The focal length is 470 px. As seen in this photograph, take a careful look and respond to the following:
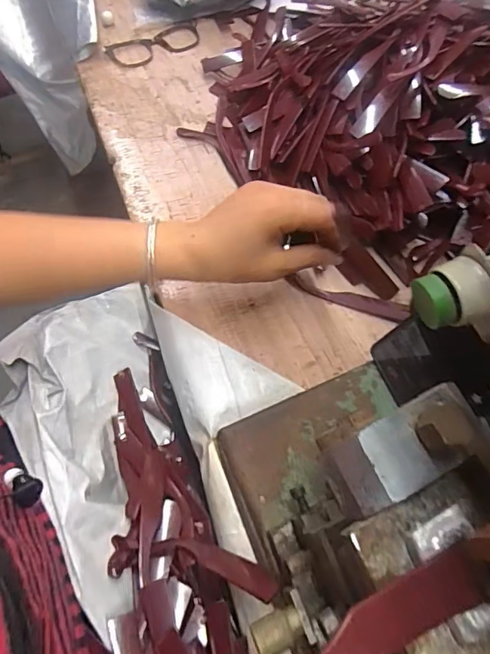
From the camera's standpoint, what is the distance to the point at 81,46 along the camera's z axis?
597 millimetres

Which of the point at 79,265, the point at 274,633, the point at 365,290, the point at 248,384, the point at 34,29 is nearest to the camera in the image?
the point at 274,633

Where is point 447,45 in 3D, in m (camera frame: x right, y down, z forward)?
(0.229, -0.320, 0.475)

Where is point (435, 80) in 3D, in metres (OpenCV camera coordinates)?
(0.210, -0.275, 0.471)

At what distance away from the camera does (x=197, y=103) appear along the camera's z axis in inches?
23.34

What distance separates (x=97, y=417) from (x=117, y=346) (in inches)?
3.16

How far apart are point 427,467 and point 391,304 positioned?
11.26 inches

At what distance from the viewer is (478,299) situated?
0.167 m

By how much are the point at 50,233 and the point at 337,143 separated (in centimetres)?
31.4

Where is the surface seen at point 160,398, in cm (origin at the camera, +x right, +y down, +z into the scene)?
(-9.9, 7.1, 56.8)

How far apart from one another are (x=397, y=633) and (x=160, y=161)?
0.495m

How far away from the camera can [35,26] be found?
35.95 inches

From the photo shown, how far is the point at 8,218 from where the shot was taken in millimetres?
365

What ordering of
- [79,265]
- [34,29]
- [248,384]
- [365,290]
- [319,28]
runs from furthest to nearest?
[34,29] → [319,28] → [365,290] → [248,384] → [79,265]

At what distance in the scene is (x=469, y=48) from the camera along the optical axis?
468 millimetres

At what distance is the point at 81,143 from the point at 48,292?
0.741 m

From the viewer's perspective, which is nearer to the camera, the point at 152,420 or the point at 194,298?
the point at 194,298

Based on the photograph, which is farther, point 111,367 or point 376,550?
point 111,367

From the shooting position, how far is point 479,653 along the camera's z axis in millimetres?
218

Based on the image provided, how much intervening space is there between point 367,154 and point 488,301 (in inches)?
14.58

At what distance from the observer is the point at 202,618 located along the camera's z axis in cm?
41.4

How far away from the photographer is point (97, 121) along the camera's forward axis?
57.0cm
